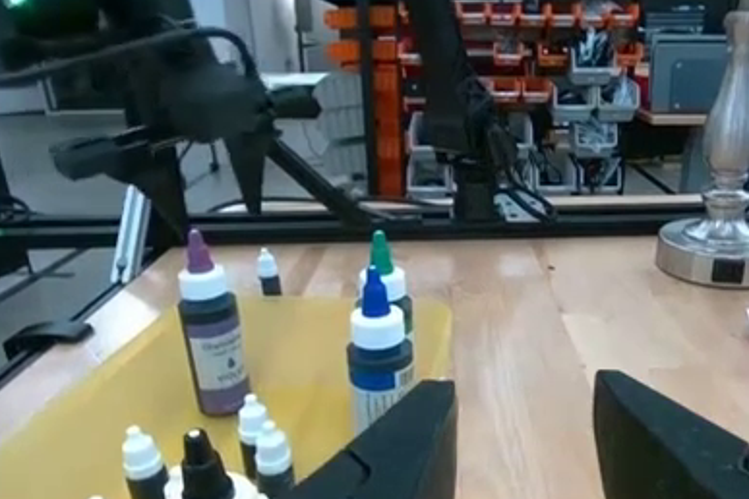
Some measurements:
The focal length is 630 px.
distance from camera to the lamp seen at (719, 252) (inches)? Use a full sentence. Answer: The range from the camera to the lamp seen at (719, 252) is 23.3 in.
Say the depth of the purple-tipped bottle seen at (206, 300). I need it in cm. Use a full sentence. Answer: From the lens, the purple-tipped bottle seen at (206, 300) is about 37.3 cm away.
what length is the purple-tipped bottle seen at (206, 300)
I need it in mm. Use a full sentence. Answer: At its longest, the purple-tipped bottle seen at (206, 300) measures roughly 119 mm.
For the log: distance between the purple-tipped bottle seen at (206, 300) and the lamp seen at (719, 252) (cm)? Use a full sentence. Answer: The purple-tipped bottle seen at (206, 300) and the lamp seen at (719, 252) are 45.3 cm apart.
